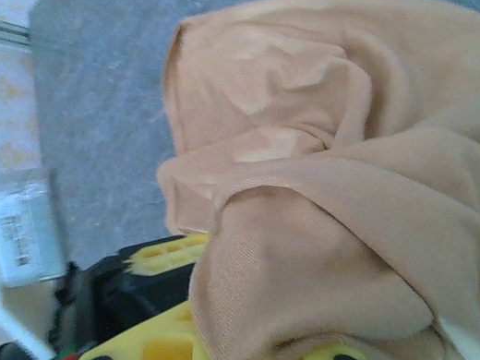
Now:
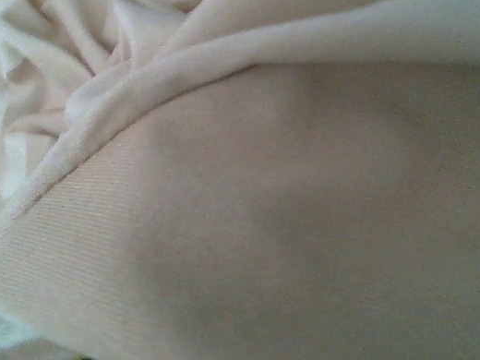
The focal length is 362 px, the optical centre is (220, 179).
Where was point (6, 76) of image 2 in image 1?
[293, 87]
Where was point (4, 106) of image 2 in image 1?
[268, 103]
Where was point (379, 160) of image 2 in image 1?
out of view
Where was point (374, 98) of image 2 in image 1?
out of view
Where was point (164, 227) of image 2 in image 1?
out of view
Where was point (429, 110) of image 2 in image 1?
out of view
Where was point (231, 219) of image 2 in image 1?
out of view
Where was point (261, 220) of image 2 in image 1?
out of view
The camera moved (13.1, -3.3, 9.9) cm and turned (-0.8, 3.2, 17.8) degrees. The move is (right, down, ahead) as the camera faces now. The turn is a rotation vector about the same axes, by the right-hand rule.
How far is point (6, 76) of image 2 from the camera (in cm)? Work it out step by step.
In image 1: (293, 87)
Lens distortion: small
With the camera's turn undone = (293, 87) rotated by (0.8, -3.2, -17.8) degrees = (241, 68)
Disparity in x = 241 - 6 = 235 px
Pixels from centre = 241 - 220 = 21 px
Depth = (focal length · move right - pixels from centre · move ahead) / disparity = (362 · 13.1 - 21 · 9.9) / 235 = (4742.2 - 207.9) / 235 = 4534.3 / 235 = 19.3 cm
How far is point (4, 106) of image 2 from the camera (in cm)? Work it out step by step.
In image 1: (268, 103)
Lens distortion: small
With the camera's turn undone = (268, 103) rotated by (0.8, -3.2, -17.8) degrees = (222, 90)
Disparity in x = 222 - 4 = 218 px
Pixels from centre = 222 - 220 = 2 px
Depth = (focal length · move right - pixels from centre · move ahead) / disparity = (362 · 13.1 - 2 · 9.9) / 218 = (4742.2 - 19.8) / 218 = 4722.4 / 218 = 21.7 cm
